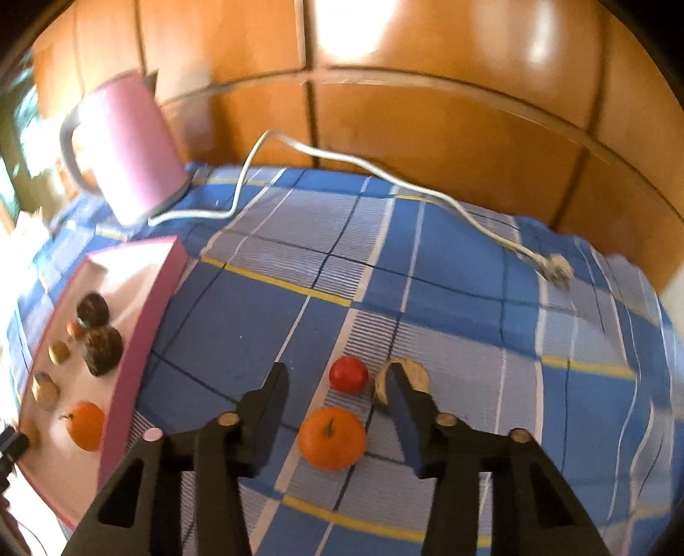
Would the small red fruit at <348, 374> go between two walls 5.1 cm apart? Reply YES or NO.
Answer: YES
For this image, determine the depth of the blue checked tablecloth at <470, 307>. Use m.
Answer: Approximately 0.205 m.
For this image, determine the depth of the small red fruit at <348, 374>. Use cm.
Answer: It's roughly 15.6 cm from the lens.
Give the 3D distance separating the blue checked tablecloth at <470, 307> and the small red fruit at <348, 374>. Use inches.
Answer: approx 4.9 in
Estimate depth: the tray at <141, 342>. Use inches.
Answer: Estimated at 6.5 in.
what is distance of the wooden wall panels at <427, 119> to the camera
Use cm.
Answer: That's 25.7 cm.
